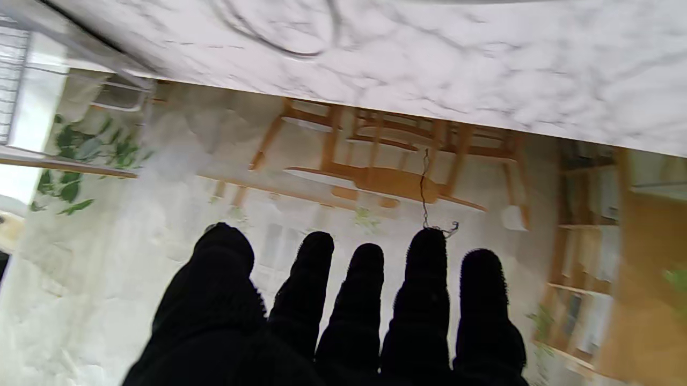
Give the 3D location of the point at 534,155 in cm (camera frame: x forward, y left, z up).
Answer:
(60.2, -40.8, 10.2)

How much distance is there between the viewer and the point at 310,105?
2.276ft

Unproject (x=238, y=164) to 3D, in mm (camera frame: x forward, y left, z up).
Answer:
(695, 235, 96)

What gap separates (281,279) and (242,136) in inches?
13.95

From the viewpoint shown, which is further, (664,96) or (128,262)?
(128,262)

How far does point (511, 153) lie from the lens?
0.609 metres

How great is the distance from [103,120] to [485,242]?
1052 mm

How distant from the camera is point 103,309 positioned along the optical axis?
28.51 inches

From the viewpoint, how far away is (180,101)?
0.776m

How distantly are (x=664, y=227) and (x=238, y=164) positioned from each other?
867 millimetres

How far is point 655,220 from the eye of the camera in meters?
0.534

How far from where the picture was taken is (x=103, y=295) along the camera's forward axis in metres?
0.729

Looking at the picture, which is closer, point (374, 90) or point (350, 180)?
point (374, 90)

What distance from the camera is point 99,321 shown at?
0.723 m

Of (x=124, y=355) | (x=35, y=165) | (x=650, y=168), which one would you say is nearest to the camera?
(x=35, y=165)

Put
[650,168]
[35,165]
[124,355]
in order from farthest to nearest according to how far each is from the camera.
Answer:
1. [124,355]
2. [650,168]
3. [35,165]

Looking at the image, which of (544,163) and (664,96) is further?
(544,163)

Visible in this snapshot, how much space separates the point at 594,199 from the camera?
555mm

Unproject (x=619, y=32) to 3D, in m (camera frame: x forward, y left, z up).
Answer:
(0.179, -0.176, 0.107)

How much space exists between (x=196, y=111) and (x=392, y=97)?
0.588 meters

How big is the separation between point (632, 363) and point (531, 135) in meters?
0.453

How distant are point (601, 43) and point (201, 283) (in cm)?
27.2

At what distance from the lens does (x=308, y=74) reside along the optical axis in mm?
361
